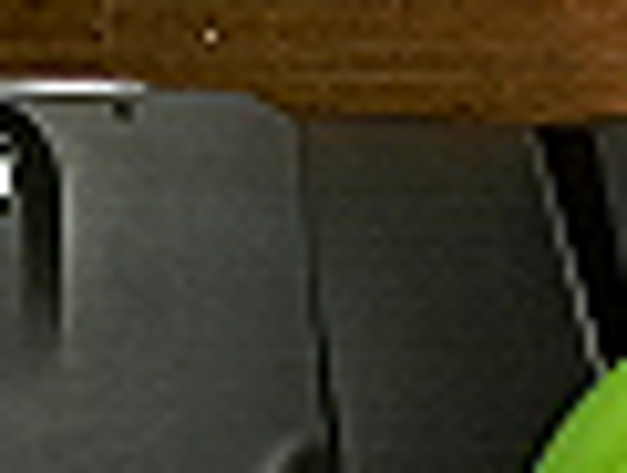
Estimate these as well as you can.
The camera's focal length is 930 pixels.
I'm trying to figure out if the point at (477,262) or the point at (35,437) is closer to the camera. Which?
point at (35,437)

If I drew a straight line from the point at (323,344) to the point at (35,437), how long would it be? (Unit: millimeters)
158

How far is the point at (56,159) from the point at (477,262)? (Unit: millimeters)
252

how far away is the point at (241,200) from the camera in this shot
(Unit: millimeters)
478

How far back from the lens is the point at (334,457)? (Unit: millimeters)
445

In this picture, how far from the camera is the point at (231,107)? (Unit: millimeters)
494

